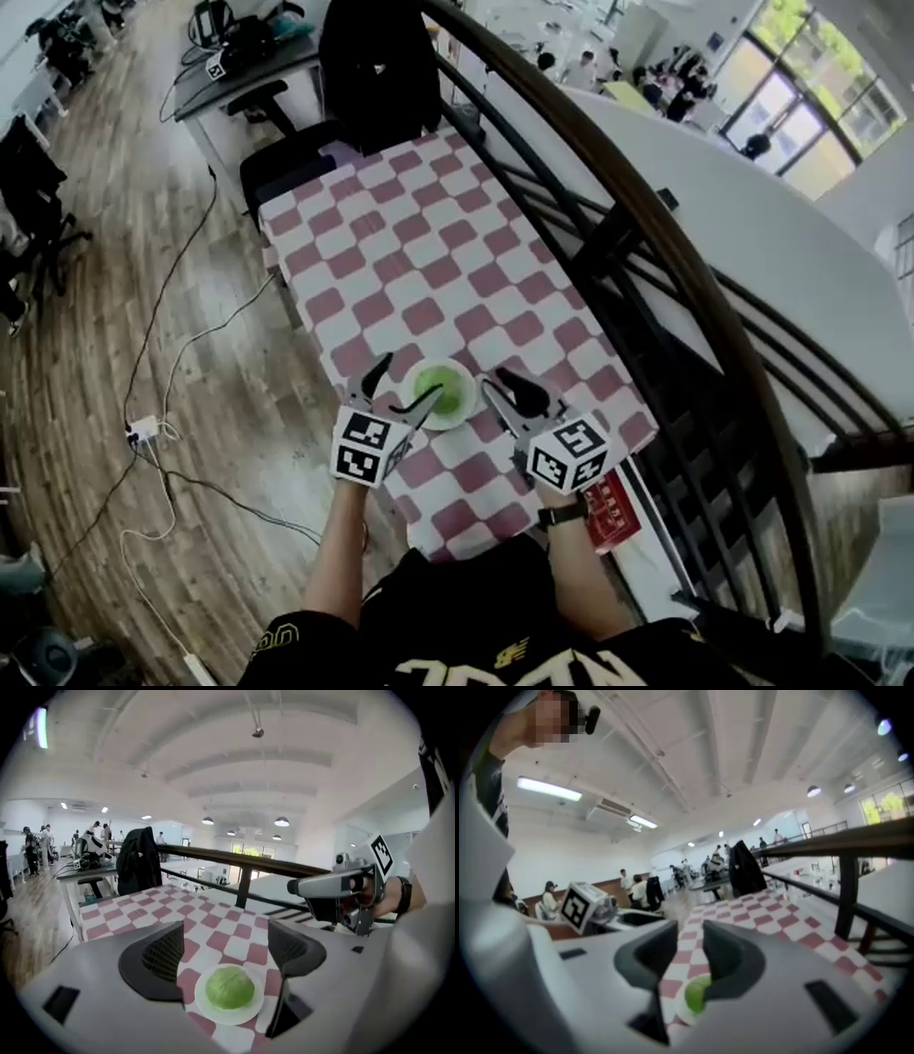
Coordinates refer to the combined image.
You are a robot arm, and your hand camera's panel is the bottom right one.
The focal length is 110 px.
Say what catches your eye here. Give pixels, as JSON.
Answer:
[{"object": "vegetable", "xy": [697, 995]}]

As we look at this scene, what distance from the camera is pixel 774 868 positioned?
3.692 meters

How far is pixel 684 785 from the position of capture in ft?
9.497

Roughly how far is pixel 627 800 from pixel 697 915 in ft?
11.677

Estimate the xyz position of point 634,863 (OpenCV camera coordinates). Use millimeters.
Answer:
(-2402, -295, 4416)

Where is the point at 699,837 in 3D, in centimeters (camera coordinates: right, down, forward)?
(41.4, -137.3, 452.8)

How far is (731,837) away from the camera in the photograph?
5375mm

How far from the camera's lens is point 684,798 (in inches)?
130.85

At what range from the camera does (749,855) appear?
0.809 m

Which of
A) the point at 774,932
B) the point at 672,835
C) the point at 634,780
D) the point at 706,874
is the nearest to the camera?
the point at 774,932

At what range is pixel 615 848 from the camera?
365.8 cm

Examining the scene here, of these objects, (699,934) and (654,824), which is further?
(654,824)

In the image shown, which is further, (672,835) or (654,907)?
(672,835)

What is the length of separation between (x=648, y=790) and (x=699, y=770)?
160.4 centimetres

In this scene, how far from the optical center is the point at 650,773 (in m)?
2.041

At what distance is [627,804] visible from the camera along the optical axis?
2.667m

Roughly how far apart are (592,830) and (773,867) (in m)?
6.980

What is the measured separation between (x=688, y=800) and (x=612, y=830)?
316.7cm
